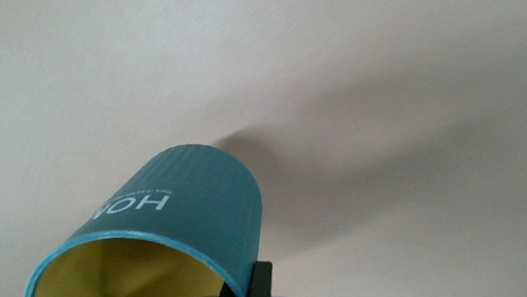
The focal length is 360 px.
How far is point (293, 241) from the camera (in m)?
0.290
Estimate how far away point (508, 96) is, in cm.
24.8
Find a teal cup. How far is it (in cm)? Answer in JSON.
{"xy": [175, 234], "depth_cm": 12.0}
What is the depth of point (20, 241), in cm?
31.0
